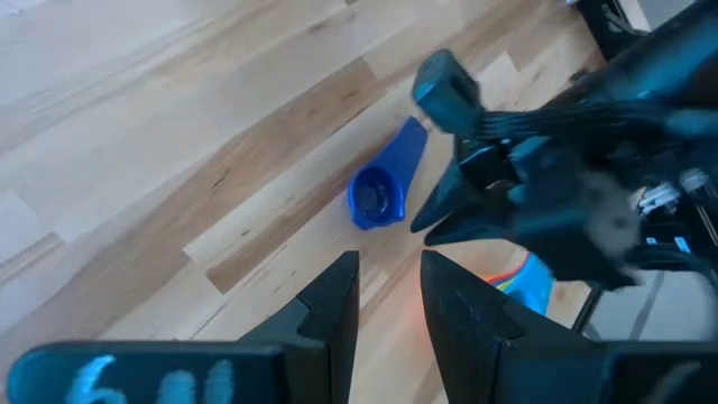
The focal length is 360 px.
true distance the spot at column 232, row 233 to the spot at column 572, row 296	41.8 cm.
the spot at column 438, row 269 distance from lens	9.1 cm.
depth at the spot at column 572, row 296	45.6 cm.
